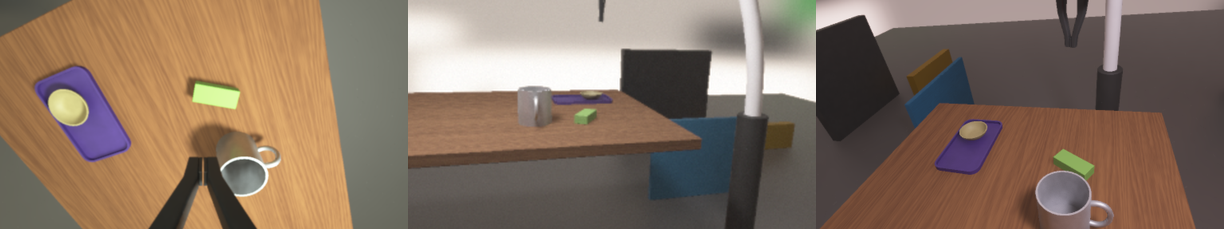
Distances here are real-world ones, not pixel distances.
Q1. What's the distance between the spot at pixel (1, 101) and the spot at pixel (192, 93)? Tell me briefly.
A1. 41.4 cm

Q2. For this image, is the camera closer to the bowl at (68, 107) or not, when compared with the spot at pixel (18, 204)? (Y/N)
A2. Y

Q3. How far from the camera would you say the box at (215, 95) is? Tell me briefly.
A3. Maybe 38.1 cm.

